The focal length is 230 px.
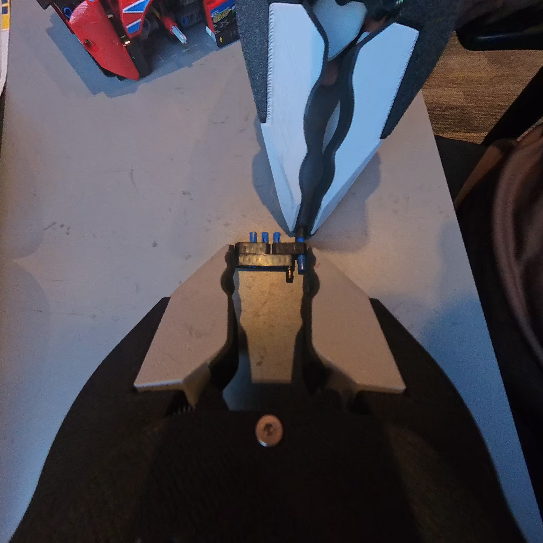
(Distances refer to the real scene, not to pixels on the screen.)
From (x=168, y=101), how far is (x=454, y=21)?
0.184 m

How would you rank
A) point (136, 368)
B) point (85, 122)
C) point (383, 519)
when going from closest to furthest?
point (383, 519) < point (136, 368) < point (85, 122)

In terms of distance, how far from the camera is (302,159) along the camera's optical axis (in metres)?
0.122

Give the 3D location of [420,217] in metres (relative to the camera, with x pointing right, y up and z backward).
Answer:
(0.106, 0.039, -0.162)

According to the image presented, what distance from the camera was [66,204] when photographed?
15.9 cm

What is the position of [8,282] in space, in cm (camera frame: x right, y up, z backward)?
(-16.8, -0.7, -14.6)

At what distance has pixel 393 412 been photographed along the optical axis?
5.7 cm

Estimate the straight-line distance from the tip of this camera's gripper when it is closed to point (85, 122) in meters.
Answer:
0.177

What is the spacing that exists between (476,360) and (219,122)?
24.2 cm

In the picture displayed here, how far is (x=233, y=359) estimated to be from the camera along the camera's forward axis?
7.7 centimetres

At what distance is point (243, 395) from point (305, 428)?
0.095 m

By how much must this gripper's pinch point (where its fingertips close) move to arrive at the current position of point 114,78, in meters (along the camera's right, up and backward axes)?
(-0.128, 0.144, -0.035)

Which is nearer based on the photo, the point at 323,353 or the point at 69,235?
the point at 323,353

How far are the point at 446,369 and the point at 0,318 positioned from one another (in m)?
0.275

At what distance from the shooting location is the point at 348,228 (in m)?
0.159

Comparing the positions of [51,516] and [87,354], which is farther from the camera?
[87,354]

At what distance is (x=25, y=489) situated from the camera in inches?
4.72

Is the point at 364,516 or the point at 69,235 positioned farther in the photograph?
the point at 69,235

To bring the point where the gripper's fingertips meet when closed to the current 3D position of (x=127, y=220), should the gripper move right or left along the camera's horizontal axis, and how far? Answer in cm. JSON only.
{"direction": "left", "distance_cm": 9.9}

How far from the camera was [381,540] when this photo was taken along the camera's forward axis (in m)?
0.037

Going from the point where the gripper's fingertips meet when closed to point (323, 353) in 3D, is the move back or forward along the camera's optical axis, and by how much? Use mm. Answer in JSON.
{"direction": "back", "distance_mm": 82}

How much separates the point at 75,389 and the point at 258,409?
4.19 inches

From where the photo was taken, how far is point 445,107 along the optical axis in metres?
1.040

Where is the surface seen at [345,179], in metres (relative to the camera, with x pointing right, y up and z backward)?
(0.042, 0.052, -0.128)

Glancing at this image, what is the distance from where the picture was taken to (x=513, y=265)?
0.615 feet

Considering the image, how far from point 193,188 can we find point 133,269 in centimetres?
7.0

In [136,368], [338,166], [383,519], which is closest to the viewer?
[383,519]
